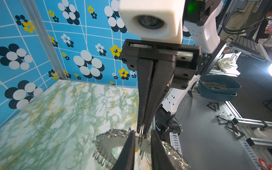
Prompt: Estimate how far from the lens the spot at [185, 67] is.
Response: 4.6 in

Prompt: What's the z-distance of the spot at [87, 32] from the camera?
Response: 23.6 in

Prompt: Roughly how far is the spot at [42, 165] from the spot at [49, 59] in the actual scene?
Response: 23.0 in

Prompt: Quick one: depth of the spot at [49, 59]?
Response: 27.7 in

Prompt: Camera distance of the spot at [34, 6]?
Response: 21.0 in

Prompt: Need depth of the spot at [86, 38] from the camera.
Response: 24.5 in

